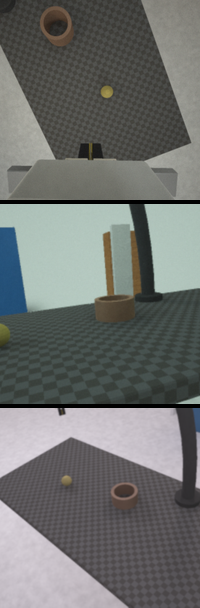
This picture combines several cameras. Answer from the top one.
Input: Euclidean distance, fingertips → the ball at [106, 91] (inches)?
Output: roughly 9.4 inches
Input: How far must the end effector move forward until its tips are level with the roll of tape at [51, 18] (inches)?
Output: roughly 9.6 inches
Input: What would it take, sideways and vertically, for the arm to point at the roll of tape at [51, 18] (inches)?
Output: 5.1 inches to the left / 12.0 inches up
